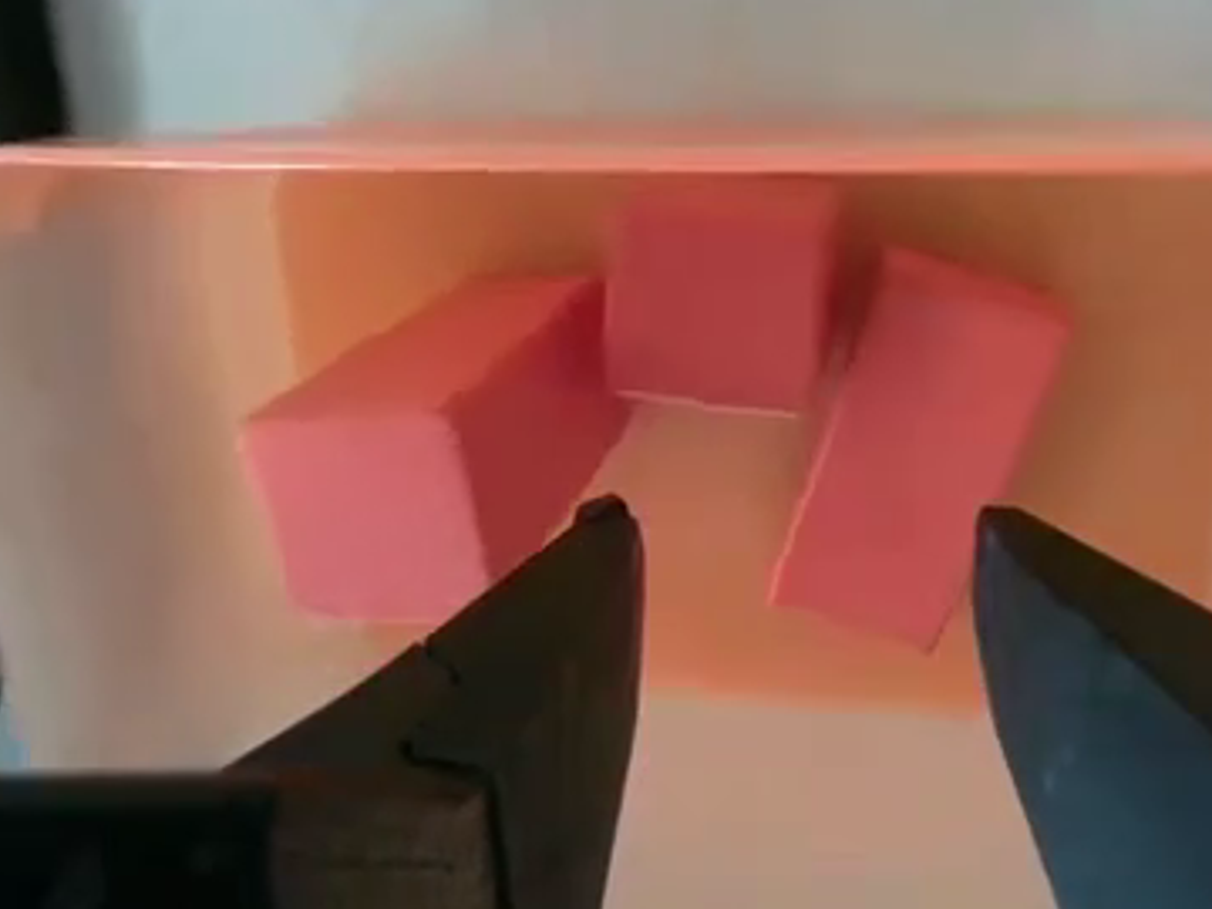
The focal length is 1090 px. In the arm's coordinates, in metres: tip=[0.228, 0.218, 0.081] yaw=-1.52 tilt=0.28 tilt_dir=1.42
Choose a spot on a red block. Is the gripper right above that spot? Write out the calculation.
Red block: at (940, 398)
Going straight down, the gripper lands at: (885, 383)
Offset right in the image ≈ 0.009 m
Offset up in the image ≈ -0.002 m
Image right, in the arm's axes = (cos(yaw), sin(yaw)) = (cos(-1.52), sin(-1.52)) = (0.051, -0.999)
Image up, in the arm's axes = (-sin(yaw), cos(yaw)) = (0.999, 0.051)
Move = offset right × image right + offset up × image up = 0.009 × (0.051, -0.999) + (-0.002) × (0.999, 0.051) = (-0.002, -0.009) m
New position = tip + move = (0.228, 0.218) + (-0.002, -0.009) = (0.226, 0.209) m
Distance to move = √((-0.002)² + (-0.009)²) = 0.009 m
Lined up (within 0.02 m)? 0.009 < 0.02, so yes
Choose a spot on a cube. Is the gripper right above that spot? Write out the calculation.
Cube: at (722, 247)
Going straight down, the gripper lands at: (885, 383)
Offset right in the image ≈ -0.020 m
Offset up in the image ≈ 0.022 m
Image right, in the arm's axes = (cos(yaw), sin(yaw)) = (cos(-1.52), sin(-1.52)) = (0.051, -0.999)
Image up, in the arm's axes = (-sin(yaw), cos(yaw)) = (0.999, 0.051)
Move = offset right × image right + offset up × image up = -0.020 × (0.051, -0.999) + 0.022 × (0.999, 0.051) = (0.021, 0.021) m
New position = tip + move = (0.228, 0.218) + (0.021, 0.021) = (0.249, 0.239) m
Distance to move = √(0.021² + 0.021²) = 0.030 m
Lined up (within 0.02 m)? 0.030 ≥ 0.02, so no
